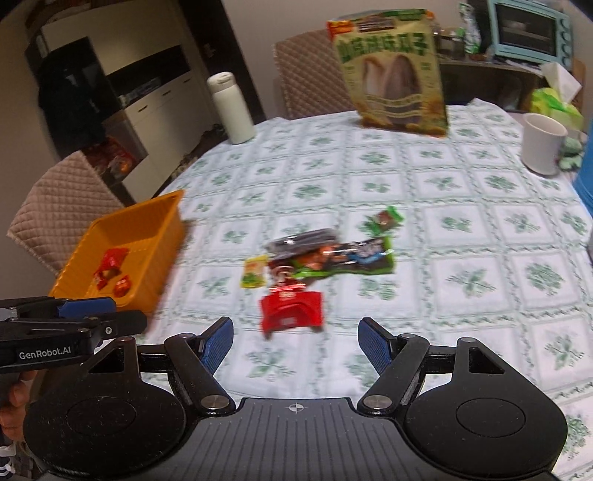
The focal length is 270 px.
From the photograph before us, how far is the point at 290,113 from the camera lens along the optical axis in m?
1.166

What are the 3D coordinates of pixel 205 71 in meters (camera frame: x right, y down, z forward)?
(-1.050, -2.147, 2.578)

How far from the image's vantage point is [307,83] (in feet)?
3.449

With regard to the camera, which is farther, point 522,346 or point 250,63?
point 250,63

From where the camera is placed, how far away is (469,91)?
1001 mm

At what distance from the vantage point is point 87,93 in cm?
146.1

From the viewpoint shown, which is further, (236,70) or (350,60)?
(236,70)

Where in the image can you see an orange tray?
[163, 222]

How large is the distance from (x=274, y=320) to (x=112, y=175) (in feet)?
7.679

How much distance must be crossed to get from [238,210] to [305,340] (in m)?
0.256

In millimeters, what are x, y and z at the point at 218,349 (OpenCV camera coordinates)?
(-33, 39, 108)

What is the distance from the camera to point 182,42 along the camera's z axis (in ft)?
7.182

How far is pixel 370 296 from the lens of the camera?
27.3 cm

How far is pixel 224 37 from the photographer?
2261mm

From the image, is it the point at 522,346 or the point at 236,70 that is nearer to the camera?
the point at 522,346

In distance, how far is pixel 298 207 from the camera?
400 millimetres

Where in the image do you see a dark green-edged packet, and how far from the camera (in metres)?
[356, 255], 0.290 metres

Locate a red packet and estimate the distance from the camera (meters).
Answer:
(291, 309), 0.263 meters

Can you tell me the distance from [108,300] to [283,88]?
3.902ft

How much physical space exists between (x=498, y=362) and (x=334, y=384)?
181 mm

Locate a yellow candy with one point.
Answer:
(254,272)
